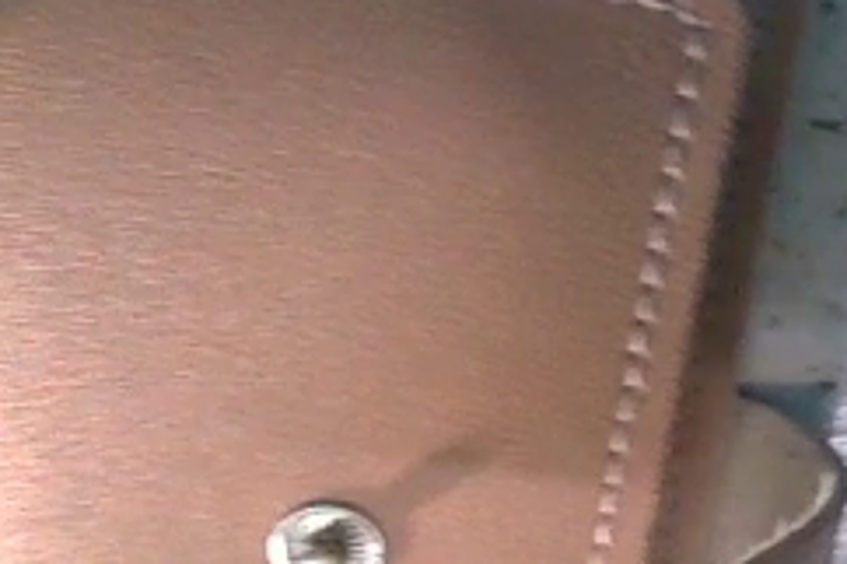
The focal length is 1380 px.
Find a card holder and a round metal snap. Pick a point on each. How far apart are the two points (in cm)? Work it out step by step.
Card holder: pixel (302, 208), depth ≈ 10.2 cm
Round metal snap: pixel (323, 544), depth ≈ 11.3 cm
Offset across the image ≈ 2.8 cm
Depth offset = 11.3 - 10.2 = 1.1 cm
Total distance = √(offset across the image² + depth offset²) = √(2.8² + 1.1²) = 3.0 cm
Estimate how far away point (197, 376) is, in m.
0.108
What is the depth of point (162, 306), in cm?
10.6
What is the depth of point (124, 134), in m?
0.100
